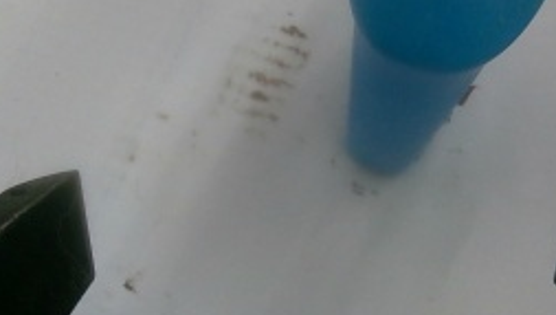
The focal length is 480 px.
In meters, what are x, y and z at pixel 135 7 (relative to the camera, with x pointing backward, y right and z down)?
(-0.311, -0.093, -0.097)

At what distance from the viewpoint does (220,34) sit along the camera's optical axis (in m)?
0.301

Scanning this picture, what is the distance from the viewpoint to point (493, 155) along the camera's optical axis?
10.60 inches

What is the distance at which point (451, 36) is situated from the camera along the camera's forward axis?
12.0cm

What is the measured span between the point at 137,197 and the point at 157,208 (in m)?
0.014

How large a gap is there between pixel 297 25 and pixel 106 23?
125 mm

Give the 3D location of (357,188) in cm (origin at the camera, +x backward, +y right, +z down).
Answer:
(-27.4, 4.5, 1.8)

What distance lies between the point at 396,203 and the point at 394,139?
0.233ft

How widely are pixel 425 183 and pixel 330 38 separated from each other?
0.103 m

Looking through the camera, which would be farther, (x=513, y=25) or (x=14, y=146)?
(x=14, y=146)

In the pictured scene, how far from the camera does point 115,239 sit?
28.4 cm

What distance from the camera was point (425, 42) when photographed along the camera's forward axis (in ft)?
0.400

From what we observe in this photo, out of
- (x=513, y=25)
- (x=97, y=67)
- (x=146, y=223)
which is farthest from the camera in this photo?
(x=97, y=67)

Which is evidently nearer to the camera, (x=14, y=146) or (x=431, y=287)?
(x=431, y=287)

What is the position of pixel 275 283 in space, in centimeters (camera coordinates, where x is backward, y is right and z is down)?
(-26.9, -0.1, 7.1)

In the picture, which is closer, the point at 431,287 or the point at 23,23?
the point at 431,287

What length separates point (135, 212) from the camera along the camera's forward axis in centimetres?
28.6

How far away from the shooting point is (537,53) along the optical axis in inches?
10.90

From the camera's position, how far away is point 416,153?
0.256 meters

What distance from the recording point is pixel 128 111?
11.75 inches

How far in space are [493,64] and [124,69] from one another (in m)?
0.224

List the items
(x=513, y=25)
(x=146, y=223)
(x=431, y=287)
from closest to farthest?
(x=513, y=25) → (x=431, y=287) → (x=146, y=223)

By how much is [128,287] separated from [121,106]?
111 millimetres
